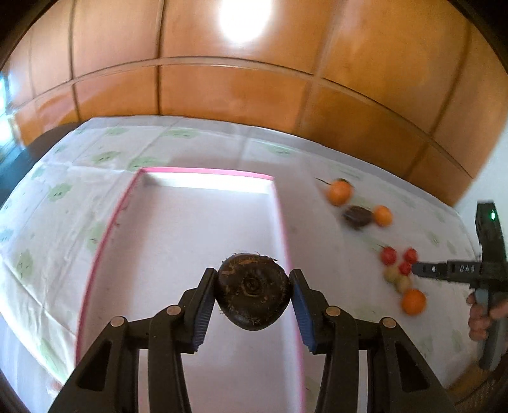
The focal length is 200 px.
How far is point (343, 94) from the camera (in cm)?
34.7
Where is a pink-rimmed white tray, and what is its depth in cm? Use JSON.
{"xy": [203, 173], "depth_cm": 24.3}
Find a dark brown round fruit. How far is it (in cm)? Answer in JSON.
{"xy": [253, 294], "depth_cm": 9.4}
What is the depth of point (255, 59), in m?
0.32
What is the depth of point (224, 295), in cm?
9.5
